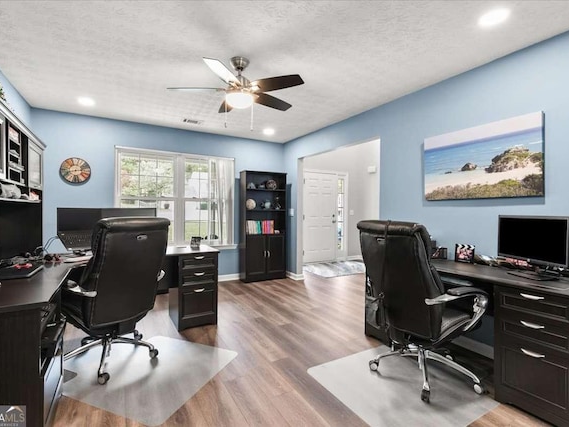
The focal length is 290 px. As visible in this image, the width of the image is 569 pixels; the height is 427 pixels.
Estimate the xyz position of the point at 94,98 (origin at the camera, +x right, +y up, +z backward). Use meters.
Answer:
(-2.36, 1.43, -3.55)

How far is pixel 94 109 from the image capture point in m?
3.94

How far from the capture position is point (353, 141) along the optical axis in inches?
168

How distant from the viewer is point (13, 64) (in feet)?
8.87

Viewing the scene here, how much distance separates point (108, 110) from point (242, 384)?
3909 millimetres

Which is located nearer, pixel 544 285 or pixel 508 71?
pixel 544 285

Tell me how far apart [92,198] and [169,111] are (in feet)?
5.71

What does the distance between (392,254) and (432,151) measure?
170cm

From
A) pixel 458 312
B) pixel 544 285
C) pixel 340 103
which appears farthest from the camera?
pixel 340 103

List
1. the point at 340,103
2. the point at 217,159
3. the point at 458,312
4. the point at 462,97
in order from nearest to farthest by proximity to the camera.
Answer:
1. the point at 458,312
2. the point at 462,97
3. the point at 340,103
4. the point at 217,159

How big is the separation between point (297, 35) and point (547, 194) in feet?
7.69

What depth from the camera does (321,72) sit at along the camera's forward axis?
2921mm

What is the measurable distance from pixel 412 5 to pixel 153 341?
11.5ft

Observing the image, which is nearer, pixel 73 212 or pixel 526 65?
pixel 526 65

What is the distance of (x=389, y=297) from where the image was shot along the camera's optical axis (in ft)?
6.76

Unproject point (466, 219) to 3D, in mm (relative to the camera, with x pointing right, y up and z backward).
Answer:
(1780, -57, -2832)

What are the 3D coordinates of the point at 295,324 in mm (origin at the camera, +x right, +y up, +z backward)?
(124, -1260, -3273)

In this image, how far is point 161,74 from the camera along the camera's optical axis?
2.95 m

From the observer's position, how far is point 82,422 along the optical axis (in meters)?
1.72

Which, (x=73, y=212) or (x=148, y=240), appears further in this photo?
(x=73, y=212)

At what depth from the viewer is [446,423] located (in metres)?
1.77

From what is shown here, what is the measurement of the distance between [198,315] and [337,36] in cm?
299

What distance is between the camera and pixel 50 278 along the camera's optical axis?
189cm
